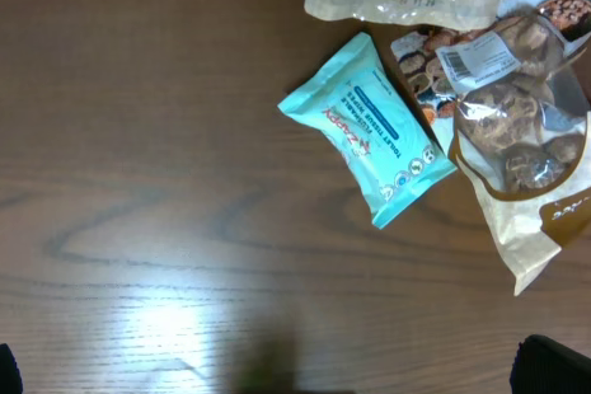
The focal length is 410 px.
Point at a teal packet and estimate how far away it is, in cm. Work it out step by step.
Position in the image: (346, 103)
Endpoints: (321, 68), (422, 193)
Apparent span = sqrt((422 - 321)**2 + (193 - 68)**2) = 161 px
Actual span ~ 12.3 cm
Depth = focal length * actual span / apparent span = 410 * 12.3 / 161 = 31.3 cm
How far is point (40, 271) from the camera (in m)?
0.348
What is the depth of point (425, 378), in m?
0.378
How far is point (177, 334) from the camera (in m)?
0.362
